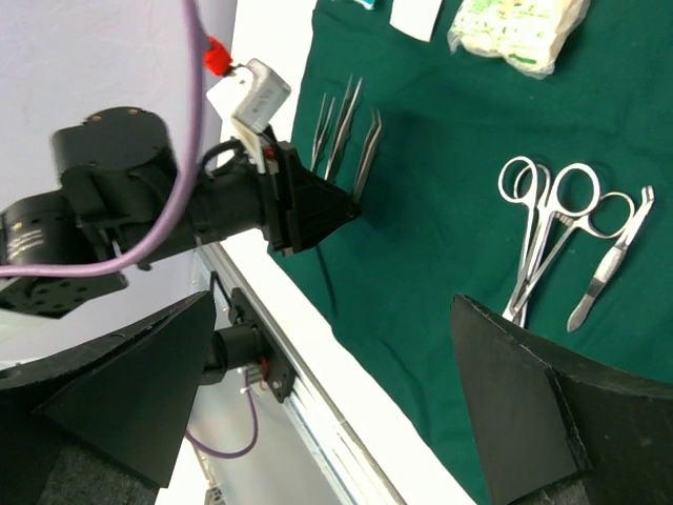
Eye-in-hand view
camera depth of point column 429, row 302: 36.3 centimetres
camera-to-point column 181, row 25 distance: 61.1 centimetres
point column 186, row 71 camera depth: 64.9 centimetres
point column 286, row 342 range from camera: 57.5 centimetres
